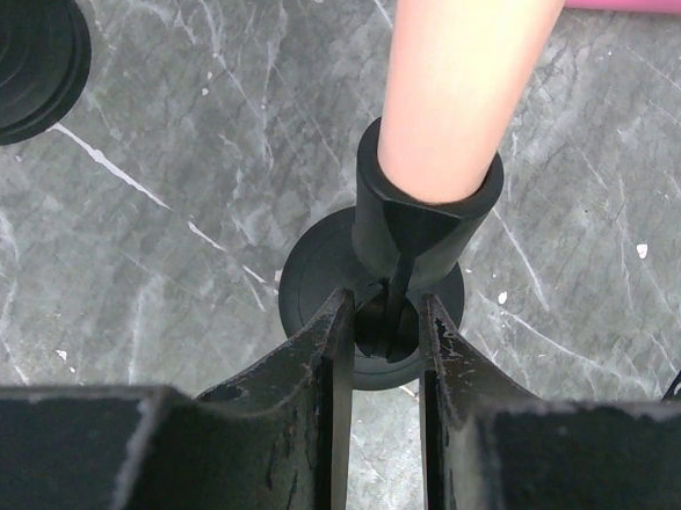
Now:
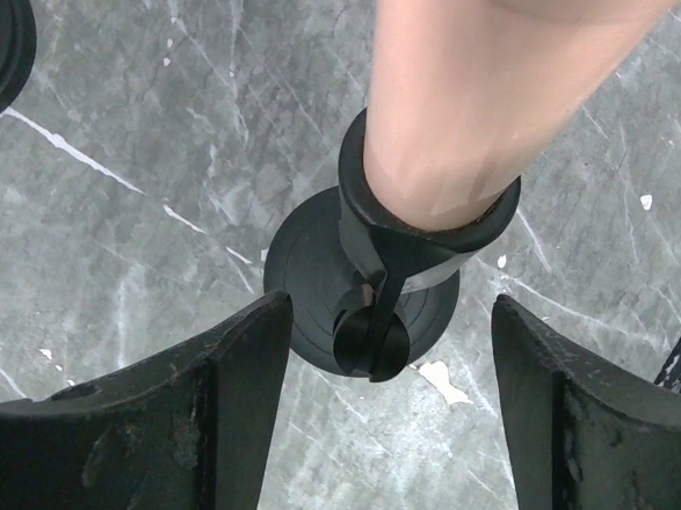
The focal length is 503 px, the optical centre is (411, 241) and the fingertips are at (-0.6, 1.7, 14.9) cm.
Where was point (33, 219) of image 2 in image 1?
[65, 226]
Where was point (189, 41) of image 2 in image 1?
[227, 74]
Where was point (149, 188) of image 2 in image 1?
[176, 205]
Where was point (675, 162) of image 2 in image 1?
[670, 215]
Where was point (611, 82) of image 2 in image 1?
[612, 137]
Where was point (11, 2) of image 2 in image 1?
[73, 31]
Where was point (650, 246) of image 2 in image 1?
[644, 293]
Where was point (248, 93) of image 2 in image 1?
[277, 125]
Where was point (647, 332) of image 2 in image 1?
[640, 376]
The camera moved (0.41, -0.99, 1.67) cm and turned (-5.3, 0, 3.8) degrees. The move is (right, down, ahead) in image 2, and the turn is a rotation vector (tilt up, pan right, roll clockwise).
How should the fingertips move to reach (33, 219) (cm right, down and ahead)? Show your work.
In image 1: (65, 226)
Lens distortion: small
Corrected for the turn = (65, 226) rotated by (5.3, 0, -3.8) degrees = (62, 202)
Parallax in x = 62 - 33 = 29 px
Pixels from centre = 62 - 411 = -349 px
Depth = (focal length * move right - pixels from centre * move ahead) / parallax = (503 * 0.41 - (-349) * 1.67) / 29 = (206.23 - (-582.83)) / 29 = 789.06 / 29 = 27.2 cm
Right of the camera: about -20.8 cm
Down from the camera: about -1.2 cm
Offset = (right, down, depth) - fingertips = (-20.8, -1.2, 27.2) - (-0.6, 1.7, 14.9) = (-20.2, -2.9, 12.3) cm
Would the fingertips close on that exact spot? no
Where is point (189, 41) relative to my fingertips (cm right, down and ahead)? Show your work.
In image 1: (227, 74)
Lens distortion: small
Corrected for the turn = (227, 74) rotated by (5.3, 0, -3.8) degrees = (208, 34)
Parallax in x = 208 - 189 = 19 px
Pixels from centre = 208 - 411 = -203 px
Depth = (focal length * move right - pixels from centre * move ahead) / parallax = (503 * 0.41 - (-203) * 1.67) / 19 = (206.23 - (-339.01)) / 19 = 545.24 / 19 = 28.7 cm
Right of the camera: about -12.8 cm
Down from the camera: about -11.6 cm
Offset = (right, down, depth) - fingertips = (-12.8, -11.6, 28.7) - (-0.6, 1.7, 14.9) = (-12.2, -13.3, 13.8) cm
Would the fingertips close on that exact spot? no
